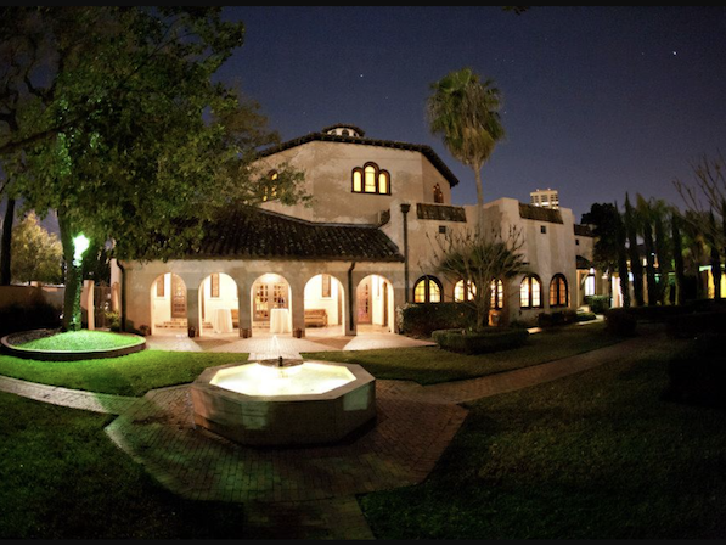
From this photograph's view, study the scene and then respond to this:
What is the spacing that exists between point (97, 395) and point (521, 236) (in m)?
18.5

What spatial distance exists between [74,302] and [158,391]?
8.11m

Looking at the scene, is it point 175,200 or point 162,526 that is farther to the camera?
point 175,200

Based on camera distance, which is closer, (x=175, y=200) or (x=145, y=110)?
(x=145, y=110)

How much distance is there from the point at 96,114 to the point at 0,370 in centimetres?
802

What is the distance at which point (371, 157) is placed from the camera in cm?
2234

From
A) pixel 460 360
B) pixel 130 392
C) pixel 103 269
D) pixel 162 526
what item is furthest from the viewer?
pixel 103 269

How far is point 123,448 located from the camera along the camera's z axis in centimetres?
605

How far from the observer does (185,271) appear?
661 inches

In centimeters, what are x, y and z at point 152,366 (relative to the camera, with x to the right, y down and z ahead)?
(-585, 262, 1139)

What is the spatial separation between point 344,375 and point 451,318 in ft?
35.7

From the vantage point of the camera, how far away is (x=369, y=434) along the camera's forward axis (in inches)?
268

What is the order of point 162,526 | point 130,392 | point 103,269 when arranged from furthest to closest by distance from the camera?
point 103,269 > point 130,392 > point 162,526

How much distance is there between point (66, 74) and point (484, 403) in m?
9.61

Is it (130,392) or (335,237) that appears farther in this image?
(335,237)

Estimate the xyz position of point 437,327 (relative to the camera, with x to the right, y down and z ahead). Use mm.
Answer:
(3278, 2441, 18025)

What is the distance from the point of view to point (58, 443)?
586cm

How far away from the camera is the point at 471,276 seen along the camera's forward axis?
52.1 ft

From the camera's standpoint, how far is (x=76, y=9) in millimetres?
8581

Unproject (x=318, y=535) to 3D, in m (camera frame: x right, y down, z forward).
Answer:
(-0.45, 2.62, 4.07)

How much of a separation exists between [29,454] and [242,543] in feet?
11.6

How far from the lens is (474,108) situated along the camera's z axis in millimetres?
18585

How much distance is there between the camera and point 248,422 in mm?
6195
